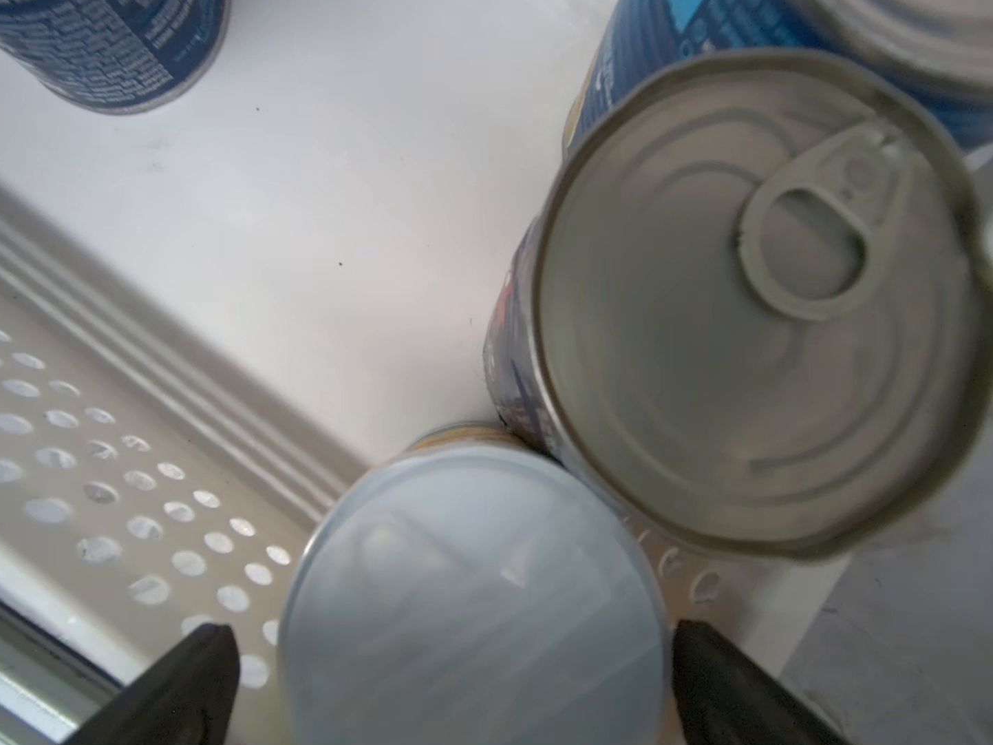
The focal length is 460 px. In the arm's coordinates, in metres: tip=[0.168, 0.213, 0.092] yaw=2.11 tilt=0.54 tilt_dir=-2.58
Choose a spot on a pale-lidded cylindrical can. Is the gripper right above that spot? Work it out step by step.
Pale-lidded cylindrical can: at (471, 587)
Spot straight below the gripper: (460, 647)
Gap right in the picture ≈ 0.002 m
Gap up in the picture ≈ 0.015 m
Picture right, in the arm's axes = (cos(yaw), sin(yaw)) = (cos(2.11), sin(2.11)) = (-0.513, 0.858)
Picture up, in the arm's axes = (-sin(yaw), cos(yaw)) = (-0.858, -0.513)
Move = gap right × picture right + gap up × picture up = 0.002 × (-0.513, 0.858) + 0.015 × (-0.858, -0.513) = (-0.014, -0.006) m
New position = tip + move = (0.168, 0.213) + (-0.014, -0.006) = (0.154, 0.207) m
Length of the move = √((-0.014)² + (-0.006)²) = 0.015 m
Lined up (within 0.02 m)? 0.015 < 0.02, so yes
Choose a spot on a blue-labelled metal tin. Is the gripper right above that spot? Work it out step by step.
Blue-labelled metal tin: at (756, 308)
Spot straight below the gripper: (460, 647)
Gap right in the picture ≈ 0.047 m
Gap up in the picture ≈ 0.061 m
Picture right, in the arm's axes = (cos(yaw), sin(yaw)) = (cos(2.11), sin(2.11)) = (-0.513, 0.858)
Picture up, in the arm's axes = (-sin(yaw), cos(yaw)) = (-0.858, -0.513)
Move = gap right × picture right + gap up × picture up = 0.047 × (-0.513, 0.858) + 0.061 × (-0.858, -0.513) = (-0.076, 0.009) m
New position = tip + move = (0.168, 0.213) + (-0.076, 0.009) = (0.092, 0.222) m
Length of the move = √((-0.076)² + 0.009²) = 0.077 m
Lined up (within 0.02 m)? 0.077 ≥ 0.02, so no
